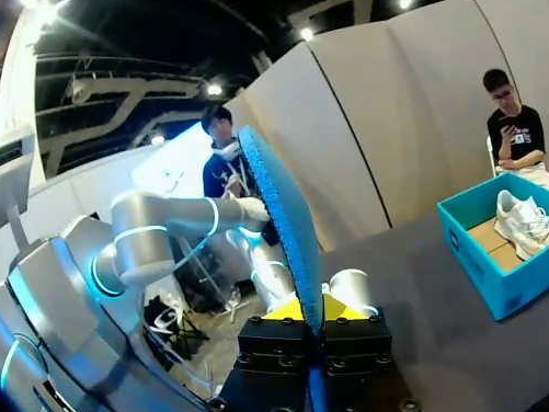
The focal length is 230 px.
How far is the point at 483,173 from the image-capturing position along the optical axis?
4.163 ft

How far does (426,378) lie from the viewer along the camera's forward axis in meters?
0.272

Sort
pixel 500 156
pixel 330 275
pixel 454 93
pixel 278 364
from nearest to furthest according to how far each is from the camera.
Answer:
pixel 278 364 < pixel 330 275 < pixel 500 156 < pixel 454 93

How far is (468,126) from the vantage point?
47.58 inches

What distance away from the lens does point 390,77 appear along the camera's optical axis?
1.318 m

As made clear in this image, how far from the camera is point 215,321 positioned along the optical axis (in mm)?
2370

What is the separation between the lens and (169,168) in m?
2.029

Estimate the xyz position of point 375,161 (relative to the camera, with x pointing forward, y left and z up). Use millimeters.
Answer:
(1483, -696, 317)

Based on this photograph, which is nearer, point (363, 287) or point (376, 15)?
point (363, 287)

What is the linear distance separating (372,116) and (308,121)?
1.521ft

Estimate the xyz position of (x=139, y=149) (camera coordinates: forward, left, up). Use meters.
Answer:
(3.282, 2.271, 0.915)

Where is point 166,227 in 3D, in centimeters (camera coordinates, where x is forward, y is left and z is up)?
(45.3, 23.3, -4.3)

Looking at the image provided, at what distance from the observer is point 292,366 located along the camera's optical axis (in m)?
0.066

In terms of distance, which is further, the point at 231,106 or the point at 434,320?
the point at 231,106

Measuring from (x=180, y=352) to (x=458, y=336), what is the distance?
2563mm

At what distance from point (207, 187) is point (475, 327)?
1.560 m

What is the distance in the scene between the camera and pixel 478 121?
113.6 cm

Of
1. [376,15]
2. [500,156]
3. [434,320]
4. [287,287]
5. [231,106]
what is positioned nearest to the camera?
[434,320]

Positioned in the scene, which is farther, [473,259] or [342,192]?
[342,192]

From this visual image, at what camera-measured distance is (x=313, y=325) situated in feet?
0.281

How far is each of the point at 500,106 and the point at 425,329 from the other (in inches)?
57.06

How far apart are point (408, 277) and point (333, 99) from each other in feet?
4.097

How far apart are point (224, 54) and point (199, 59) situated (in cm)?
55.9
